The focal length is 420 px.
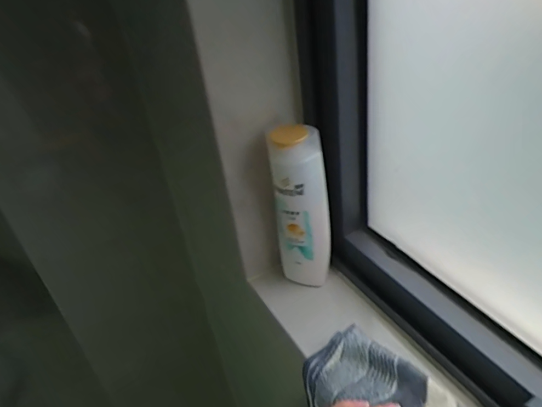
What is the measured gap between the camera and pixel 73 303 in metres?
1.09

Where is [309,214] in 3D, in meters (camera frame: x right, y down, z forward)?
(0.046, 0.013, 0.501)

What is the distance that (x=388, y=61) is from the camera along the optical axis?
42.7cm

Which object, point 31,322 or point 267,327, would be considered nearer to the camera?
point 31,322

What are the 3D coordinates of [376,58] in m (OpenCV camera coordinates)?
(0.108, -0.147, 0.425)

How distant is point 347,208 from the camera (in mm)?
536

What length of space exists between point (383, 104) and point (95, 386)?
3.691 ft

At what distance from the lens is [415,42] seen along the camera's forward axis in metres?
0.42

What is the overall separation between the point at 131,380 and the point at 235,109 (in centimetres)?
86.1

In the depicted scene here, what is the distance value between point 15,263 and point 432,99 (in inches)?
37.18

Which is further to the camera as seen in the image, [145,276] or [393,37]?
[145,276]

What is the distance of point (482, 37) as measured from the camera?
418 millimetres

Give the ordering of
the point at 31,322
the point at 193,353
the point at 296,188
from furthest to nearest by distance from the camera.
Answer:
the point at 193,353 > the point at 31,322 > the point at 296,188

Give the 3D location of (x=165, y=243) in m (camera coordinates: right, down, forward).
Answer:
(-0.258, 0.099, 1.062)

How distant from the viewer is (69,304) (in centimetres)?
108.9

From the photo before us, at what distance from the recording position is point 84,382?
1.18 metres

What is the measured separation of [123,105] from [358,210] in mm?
407

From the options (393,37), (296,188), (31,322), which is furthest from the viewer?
(31,322)

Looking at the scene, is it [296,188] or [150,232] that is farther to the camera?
[150,232]

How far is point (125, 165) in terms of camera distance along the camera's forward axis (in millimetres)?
860

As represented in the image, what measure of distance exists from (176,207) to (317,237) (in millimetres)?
540

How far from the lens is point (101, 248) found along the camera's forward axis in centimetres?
102.3

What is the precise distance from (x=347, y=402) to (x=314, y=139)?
0.27 m
